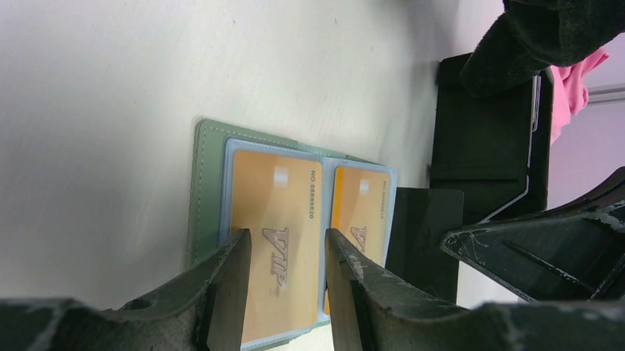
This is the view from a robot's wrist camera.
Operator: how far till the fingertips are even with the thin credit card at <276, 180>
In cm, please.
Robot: 3.0
